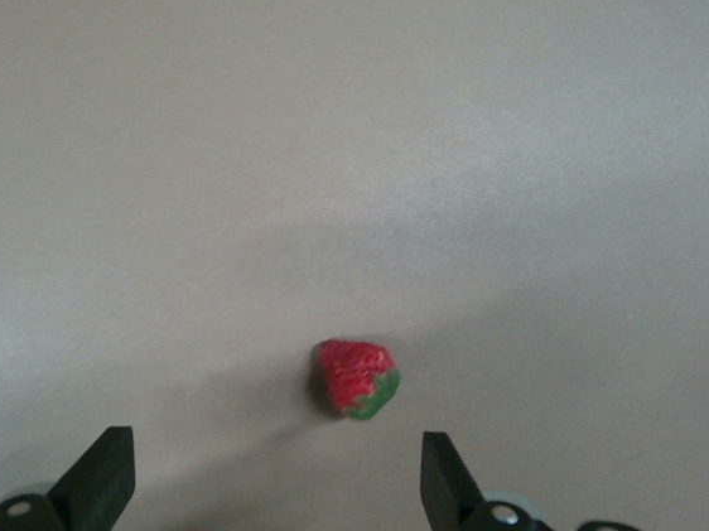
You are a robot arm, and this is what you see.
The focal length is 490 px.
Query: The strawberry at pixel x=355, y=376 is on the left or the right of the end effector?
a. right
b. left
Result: a. right
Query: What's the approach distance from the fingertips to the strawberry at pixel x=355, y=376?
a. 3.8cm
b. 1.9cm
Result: a. 3.8cm
